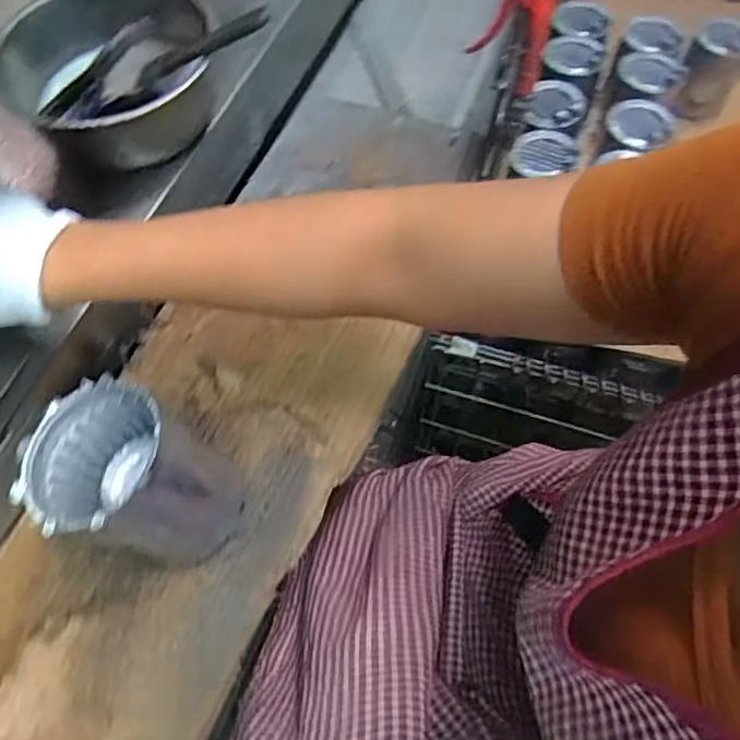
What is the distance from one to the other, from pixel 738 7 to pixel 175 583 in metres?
1.315

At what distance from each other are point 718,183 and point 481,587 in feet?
1.192

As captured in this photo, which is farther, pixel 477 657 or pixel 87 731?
pixel 477 657

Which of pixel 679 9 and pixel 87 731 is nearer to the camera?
pixel 87 731

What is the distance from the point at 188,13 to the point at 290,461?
43.4cm

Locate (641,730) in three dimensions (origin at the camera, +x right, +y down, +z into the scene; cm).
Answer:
(11.1, 14.8, 26.2)

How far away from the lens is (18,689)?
1.408ft

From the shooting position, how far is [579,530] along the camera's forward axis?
1.115 feet

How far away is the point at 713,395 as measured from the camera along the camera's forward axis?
0.893ft

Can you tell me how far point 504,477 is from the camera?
60.2 cm

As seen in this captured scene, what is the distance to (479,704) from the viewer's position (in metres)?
0.467

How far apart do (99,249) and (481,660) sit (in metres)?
0.403

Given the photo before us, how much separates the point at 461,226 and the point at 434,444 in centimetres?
77.9

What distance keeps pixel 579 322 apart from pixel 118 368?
39.4 cm

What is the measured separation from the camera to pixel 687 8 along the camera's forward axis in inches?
44.32

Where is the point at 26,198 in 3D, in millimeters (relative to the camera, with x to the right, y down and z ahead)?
(-219, -110, 408)

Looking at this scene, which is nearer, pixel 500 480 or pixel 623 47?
pixel 500 480

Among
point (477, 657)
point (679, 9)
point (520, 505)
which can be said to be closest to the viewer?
point (477, 657)

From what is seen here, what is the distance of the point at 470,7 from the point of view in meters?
0.813

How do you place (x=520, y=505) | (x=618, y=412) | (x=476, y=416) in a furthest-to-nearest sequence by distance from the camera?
1. (x=476, y=416)
2. (x=618, y=412)
3. (x=520, y=505)

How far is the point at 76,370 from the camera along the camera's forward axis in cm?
54.1

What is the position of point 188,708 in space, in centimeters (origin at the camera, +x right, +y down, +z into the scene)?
(-11.9, 22.2, 41.8)

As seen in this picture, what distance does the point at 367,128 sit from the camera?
66.2cm
